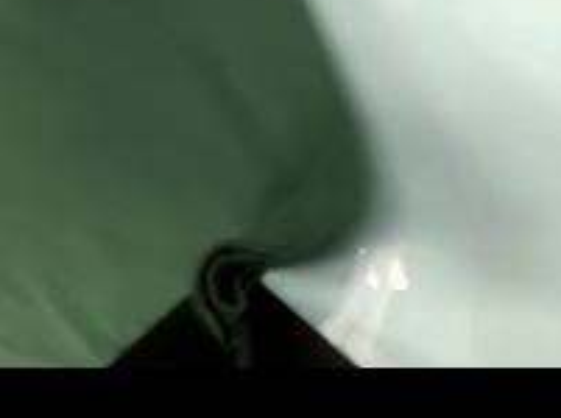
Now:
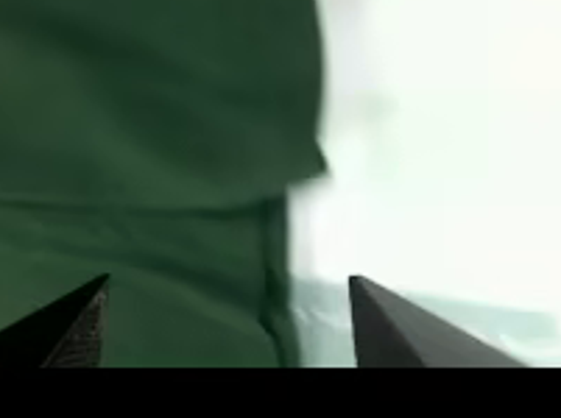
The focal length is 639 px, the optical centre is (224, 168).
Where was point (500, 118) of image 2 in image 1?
out of view
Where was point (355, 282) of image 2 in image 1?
on the gripper
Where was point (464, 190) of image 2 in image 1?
out of view
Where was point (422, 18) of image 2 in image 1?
out of view
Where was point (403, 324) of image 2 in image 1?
on the gripper
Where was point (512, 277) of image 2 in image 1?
out of view
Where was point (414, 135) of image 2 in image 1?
out of view
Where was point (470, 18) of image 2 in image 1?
out of view
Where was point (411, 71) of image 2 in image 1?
out of view
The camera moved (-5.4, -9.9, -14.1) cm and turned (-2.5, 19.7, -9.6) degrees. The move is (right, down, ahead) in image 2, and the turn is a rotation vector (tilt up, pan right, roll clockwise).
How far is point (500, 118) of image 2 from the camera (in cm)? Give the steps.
In image 1: out of view, so can't triangulate
Depth ≈ 21.2 cm
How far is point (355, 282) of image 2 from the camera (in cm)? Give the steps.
In image 1: it moves with the camera, so can't triangulate
Depth ≈ 19.1 cm
